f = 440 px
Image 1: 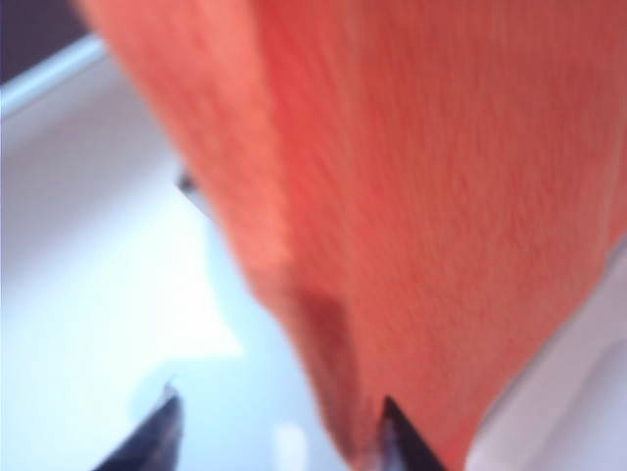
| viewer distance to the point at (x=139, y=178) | 29.7 centimetres |
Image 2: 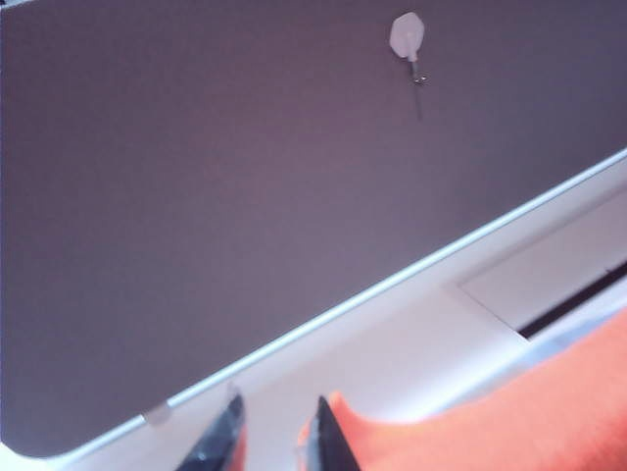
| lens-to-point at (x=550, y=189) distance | 52.7 centimetres |
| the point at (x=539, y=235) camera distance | 49.9 centimetres |
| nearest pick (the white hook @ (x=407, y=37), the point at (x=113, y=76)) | the point at (x=113, y=76) |
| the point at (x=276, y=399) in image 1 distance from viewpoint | 22.8 centimetres |
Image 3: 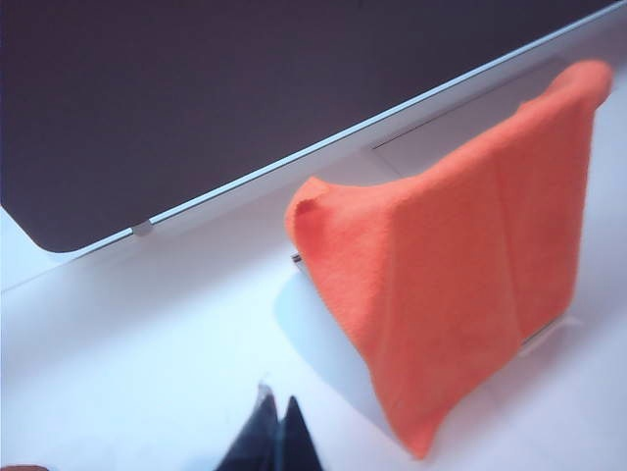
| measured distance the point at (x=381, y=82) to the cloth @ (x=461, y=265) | 36.2 centimetres |
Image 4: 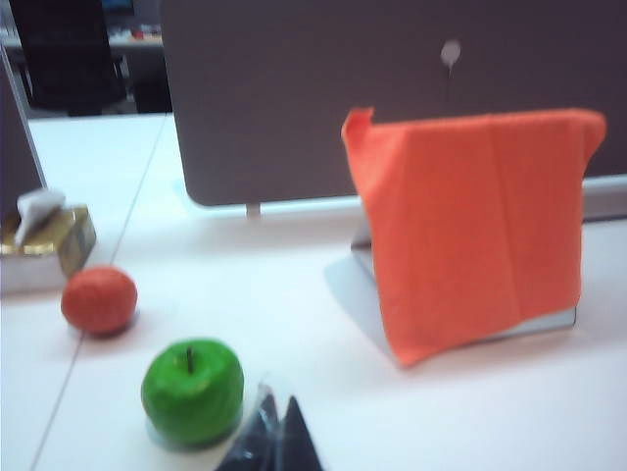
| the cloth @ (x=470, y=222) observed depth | 44.0 centimetres |
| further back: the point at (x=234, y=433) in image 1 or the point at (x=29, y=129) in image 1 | the point at (x=29, y=129) in image 1 |
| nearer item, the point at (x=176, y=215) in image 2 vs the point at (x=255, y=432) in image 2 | the point at (x=176, y=215) in image 2 |
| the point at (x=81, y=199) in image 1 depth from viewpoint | 29.1 centimetres |
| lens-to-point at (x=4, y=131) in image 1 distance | 32.1 centimetres |
